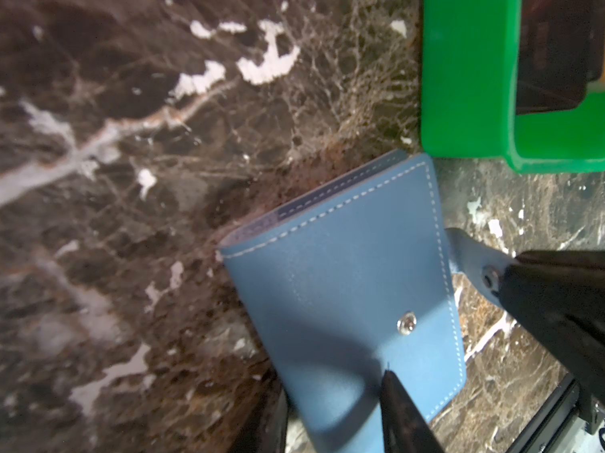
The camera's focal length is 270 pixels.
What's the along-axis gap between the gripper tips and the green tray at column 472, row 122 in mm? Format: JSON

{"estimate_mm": 34}

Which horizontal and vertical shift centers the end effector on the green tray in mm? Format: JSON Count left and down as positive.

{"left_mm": -49, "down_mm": -78}

